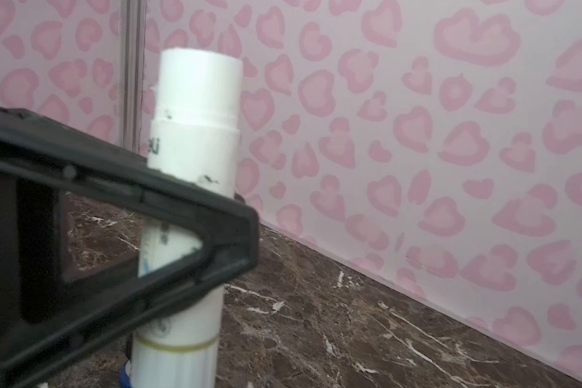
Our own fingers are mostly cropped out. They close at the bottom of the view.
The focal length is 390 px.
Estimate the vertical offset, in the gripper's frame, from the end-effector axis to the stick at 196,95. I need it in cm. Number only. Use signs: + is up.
5.6
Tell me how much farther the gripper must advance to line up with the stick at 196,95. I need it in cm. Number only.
3.6
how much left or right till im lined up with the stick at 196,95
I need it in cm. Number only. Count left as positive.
1.2
